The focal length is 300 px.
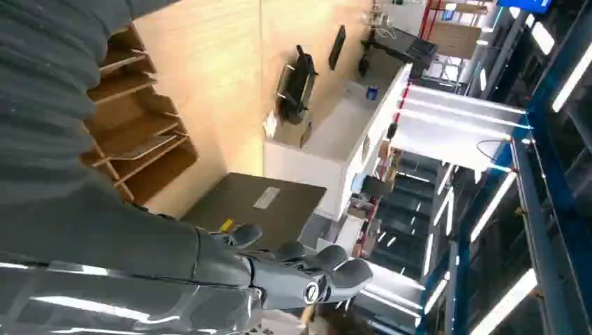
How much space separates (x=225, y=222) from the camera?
1.880ft

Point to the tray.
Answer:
[145, 149]

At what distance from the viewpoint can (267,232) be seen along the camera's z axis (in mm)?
529
